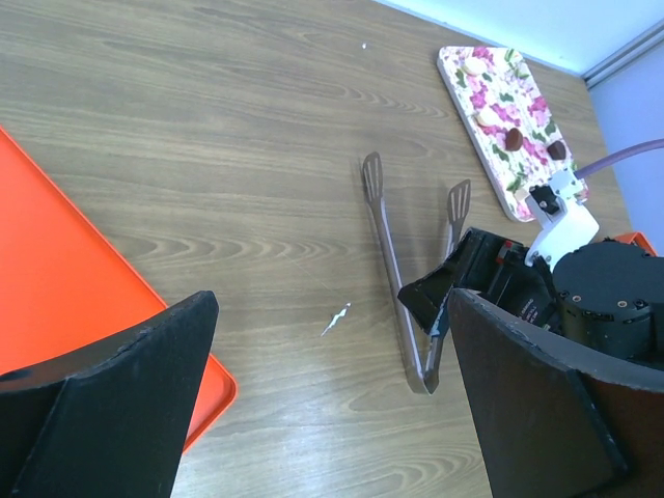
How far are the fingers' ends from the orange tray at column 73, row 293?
26.8 centimeters.
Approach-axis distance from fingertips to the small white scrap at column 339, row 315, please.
13.5 centimeters.
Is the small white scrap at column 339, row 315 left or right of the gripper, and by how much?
0.7 centimeters to the right.
